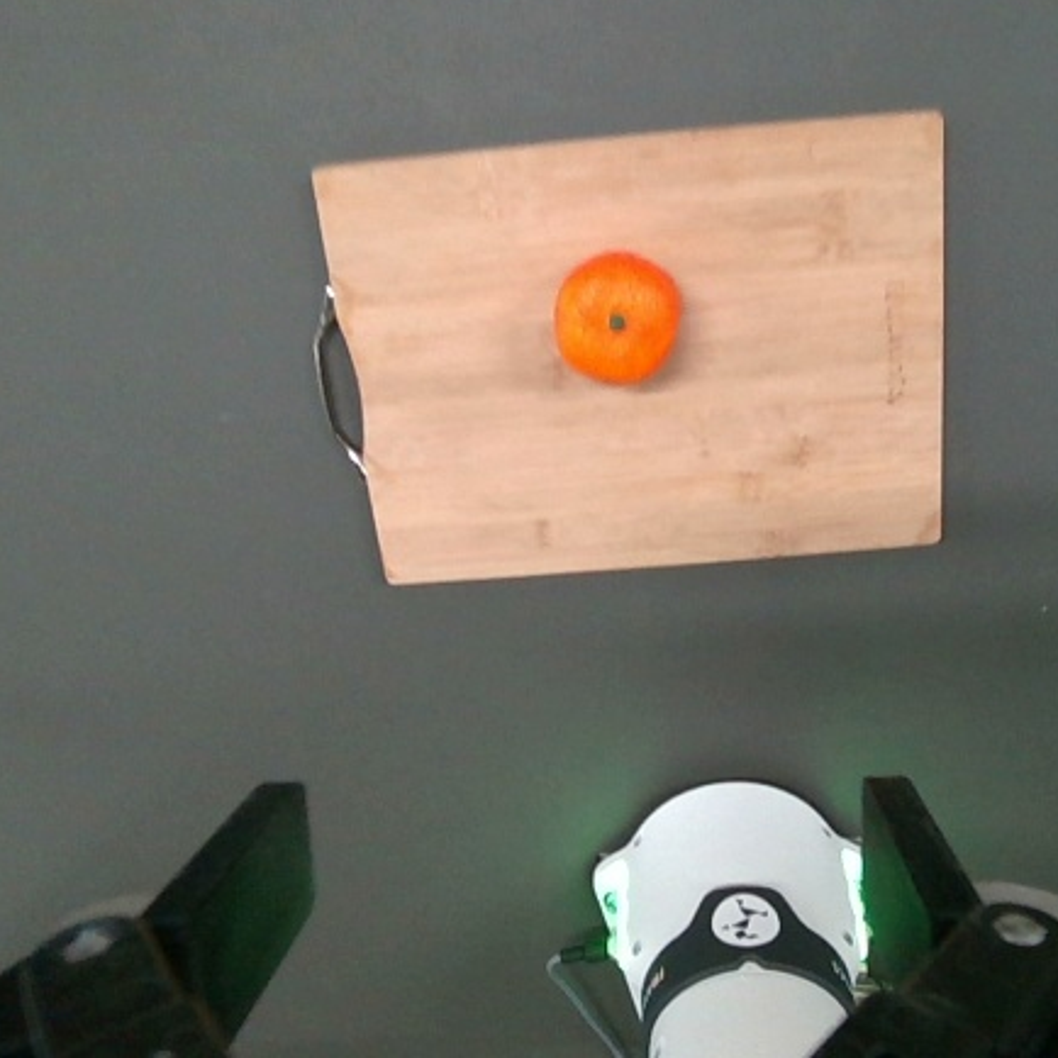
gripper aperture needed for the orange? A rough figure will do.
About 6cm.

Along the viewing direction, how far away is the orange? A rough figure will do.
Around 46cm.

